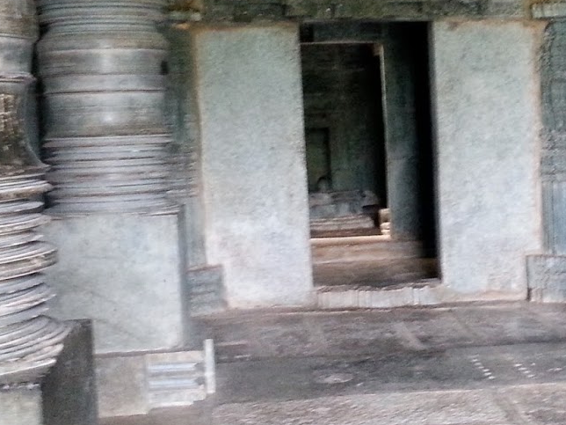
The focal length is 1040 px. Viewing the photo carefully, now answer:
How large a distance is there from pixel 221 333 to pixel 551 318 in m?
2.43

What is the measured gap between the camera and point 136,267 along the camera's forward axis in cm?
534

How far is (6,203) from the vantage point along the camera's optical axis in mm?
2546

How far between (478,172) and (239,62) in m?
2.13

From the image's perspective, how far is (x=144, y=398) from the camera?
5.29 m

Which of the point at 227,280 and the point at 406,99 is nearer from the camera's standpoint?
the point at 227,280

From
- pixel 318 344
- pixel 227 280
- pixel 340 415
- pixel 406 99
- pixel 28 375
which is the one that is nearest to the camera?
pixel 28 375

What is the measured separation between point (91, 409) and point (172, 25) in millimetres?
5623

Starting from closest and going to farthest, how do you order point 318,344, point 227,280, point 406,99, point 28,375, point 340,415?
point 28,375
point 340,415
point 318,344
point 227,280
point 406,99

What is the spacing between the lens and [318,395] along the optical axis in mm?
5448

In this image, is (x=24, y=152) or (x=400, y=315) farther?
(x=400, y=315)

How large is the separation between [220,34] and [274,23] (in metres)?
0.44

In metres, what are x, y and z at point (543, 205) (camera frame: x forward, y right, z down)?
(8.37, 2.14, -0.06)

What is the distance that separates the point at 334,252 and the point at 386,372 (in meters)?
5.61

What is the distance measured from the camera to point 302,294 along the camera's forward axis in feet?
27.8

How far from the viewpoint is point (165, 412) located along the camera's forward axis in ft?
17.3

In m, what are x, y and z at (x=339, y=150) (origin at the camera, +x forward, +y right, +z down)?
(15.09, 0.83, -0.90)

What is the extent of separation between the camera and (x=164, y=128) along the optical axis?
18.5 ft

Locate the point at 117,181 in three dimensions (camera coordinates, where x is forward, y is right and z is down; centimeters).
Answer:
(542, -84, -16)

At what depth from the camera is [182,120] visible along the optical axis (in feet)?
26.6

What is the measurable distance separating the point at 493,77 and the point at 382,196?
6658mm

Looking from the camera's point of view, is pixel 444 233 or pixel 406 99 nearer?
pixel 444 233

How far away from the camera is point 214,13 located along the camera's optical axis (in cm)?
810
